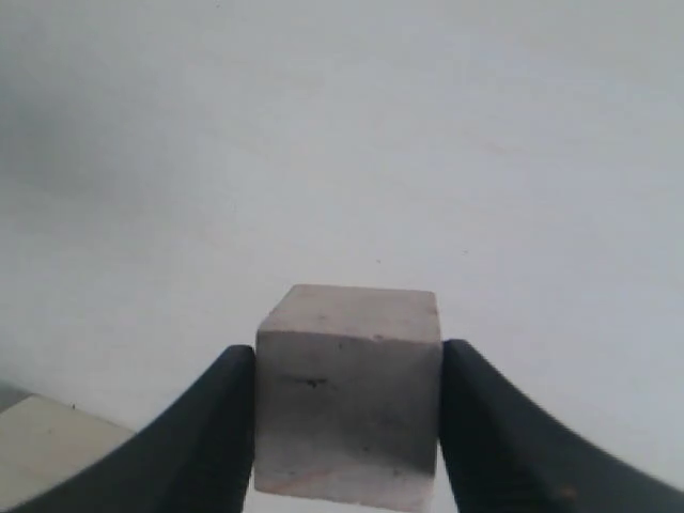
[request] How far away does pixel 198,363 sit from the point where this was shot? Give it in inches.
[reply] About 9.9 in
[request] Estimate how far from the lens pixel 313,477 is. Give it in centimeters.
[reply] About 6.7 cm
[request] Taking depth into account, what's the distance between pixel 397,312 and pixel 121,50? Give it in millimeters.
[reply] About 189 mm
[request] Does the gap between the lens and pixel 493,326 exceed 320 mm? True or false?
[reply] False
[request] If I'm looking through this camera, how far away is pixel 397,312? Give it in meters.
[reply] About 0.120 m
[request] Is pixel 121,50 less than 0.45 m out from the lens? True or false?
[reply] True
